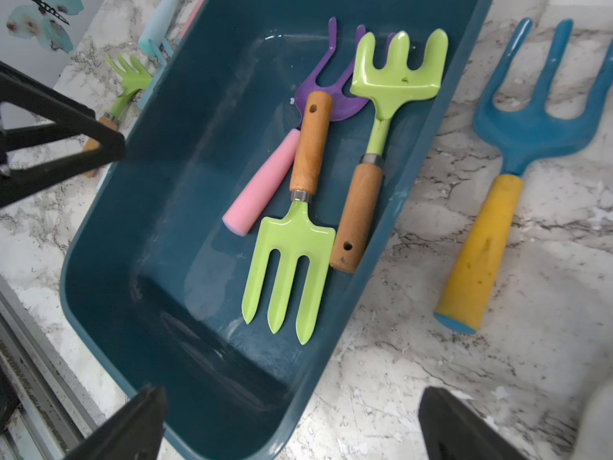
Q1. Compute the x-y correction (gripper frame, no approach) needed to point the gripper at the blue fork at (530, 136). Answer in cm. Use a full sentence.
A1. The alignment correction needed for the blue fork at (530, 136) in the gripper frame is 16.7 cm right and 6.6 cm up.

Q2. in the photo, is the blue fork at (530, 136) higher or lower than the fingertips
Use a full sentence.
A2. In the photo, the blue fork at (530, 136) appears higher than the fingertips.

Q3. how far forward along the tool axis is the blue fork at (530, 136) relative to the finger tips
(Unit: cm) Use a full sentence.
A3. Along the tool axis, the blue fork at (530, 136) sits beyond the tool tip by 14.1 cm.

